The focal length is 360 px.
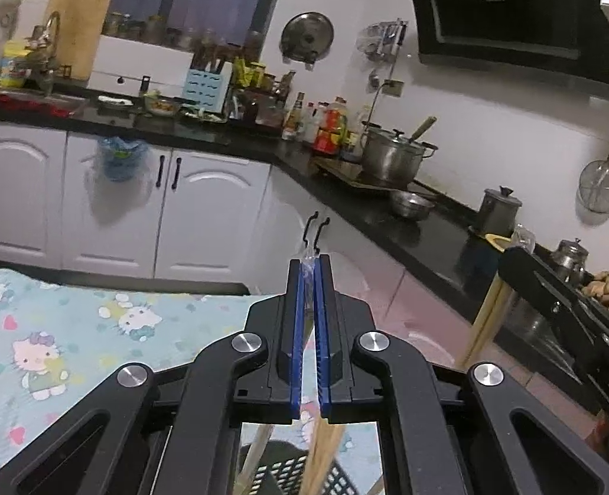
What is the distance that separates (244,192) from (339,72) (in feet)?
3.326

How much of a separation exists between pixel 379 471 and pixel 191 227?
3.957 ft

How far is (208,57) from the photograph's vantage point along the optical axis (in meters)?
1.616

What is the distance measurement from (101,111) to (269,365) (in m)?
1.486

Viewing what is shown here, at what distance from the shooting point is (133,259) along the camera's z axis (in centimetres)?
139.8

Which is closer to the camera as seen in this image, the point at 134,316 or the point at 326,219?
the point at 134,316

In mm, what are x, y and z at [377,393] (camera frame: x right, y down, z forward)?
(16, 33, 75)

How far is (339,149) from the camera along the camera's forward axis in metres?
1.676

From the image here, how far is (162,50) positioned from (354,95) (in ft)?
3.476

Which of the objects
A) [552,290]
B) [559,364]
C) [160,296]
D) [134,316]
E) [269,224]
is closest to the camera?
[552,290]

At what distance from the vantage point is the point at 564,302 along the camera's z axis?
0.436 ft

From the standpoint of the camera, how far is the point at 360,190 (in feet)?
3.716

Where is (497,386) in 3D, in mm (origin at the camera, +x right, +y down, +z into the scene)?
(41, 32, 67)

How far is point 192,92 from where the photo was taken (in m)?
1.630

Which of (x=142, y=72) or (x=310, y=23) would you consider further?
(x=310, y=23)

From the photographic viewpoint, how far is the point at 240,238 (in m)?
1.550

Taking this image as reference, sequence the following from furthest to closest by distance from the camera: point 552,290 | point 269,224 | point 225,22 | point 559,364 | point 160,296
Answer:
point 225,22 → point 269,224 → point 160,296 → point 559,364 → point 552,290

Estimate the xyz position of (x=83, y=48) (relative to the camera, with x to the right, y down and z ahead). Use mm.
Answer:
(-1047, -882, 1280)

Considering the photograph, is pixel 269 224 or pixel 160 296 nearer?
pixel 160 296

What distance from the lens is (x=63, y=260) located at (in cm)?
125.4

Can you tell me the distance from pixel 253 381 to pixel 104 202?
1.376m

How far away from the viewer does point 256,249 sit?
5.080ft

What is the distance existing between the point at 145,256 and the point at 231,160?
54.1 centimetres
